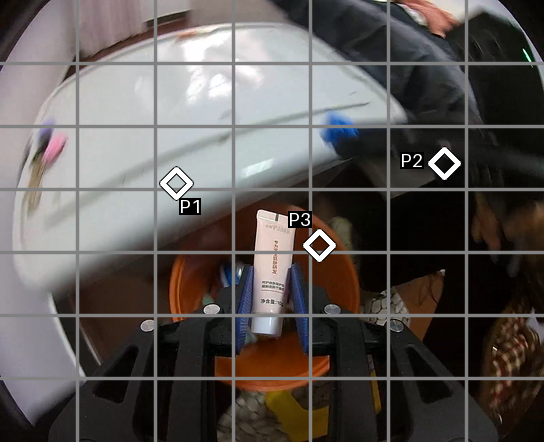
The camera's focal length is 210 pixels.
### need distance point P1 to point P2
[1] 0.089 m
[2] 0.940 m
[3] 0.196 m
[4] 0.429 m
[3]

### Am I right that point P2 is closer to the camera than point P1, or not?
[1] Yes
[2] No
[1]

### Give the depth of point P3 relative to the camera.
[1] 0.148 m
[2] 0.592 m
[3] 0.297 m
[3]

